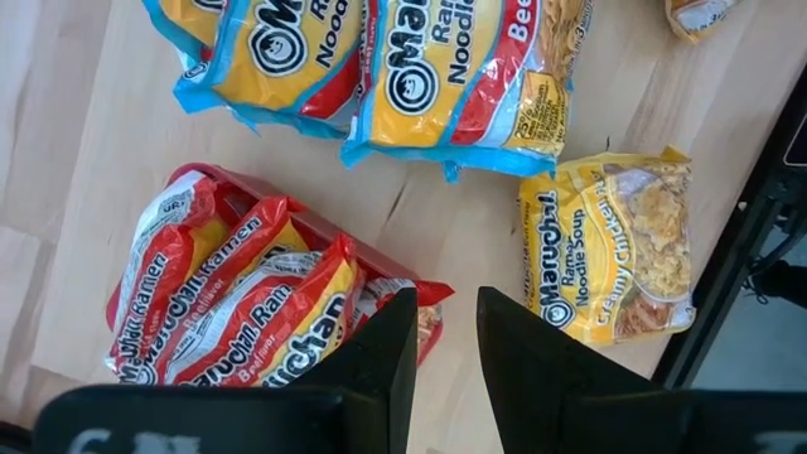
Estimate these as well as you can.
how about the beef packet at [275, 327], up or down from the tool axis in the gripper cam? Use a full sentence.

To point straight at the beef packet at [275, 327], the robot's hand shifts in its camera picture down.

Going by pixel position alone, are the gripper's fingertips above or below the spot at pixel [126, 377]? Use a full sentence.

In the picture, the gripper's fingertips are above the spot at pixel [126, 377].

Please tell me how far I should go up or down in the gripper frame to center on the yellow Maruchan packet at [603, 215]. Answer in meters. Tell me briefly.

The gripper should go 0.025 metres down.

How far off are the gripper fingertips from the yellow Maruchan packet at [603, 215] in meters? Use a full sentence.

Measured at the fingertips, my distance to the yellow Maruchan packet at [603, 215] is 0.197 metres.

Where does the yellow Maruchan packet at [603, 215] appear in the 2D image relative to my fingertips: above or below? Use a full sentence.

In the 2D image, the yellow Maruchan packet at [603, 215] is above the fingertips.

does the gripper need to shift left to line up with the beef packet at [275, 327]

Yes.

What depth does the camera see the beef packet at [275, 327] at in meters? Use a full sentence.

The estimated depth of the beef packet at [275, 327] from the camera is 0.171 metres.

